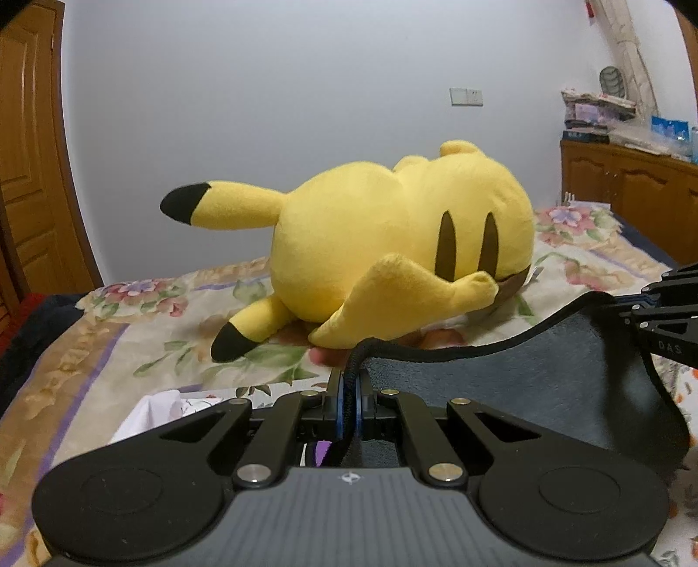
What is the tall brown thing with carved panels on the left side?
It is a wooden door.
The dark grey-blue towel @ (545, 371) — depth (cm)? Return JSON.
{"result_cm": 21.2}
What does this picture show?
A gripper is at work over a bed with a floral cover, holding up a dark grey cloth near a big yellow plush toy lying on its side.
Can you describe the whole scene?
This is a bedroom with pale walls, a wooden door on the left and a wooden cabinet with things piled on it on the right. A large yellow plush toy lies on a bed with a flowered cover. In front, black gripper parts are visible along with a dark grey cloth that is being held up on the right.
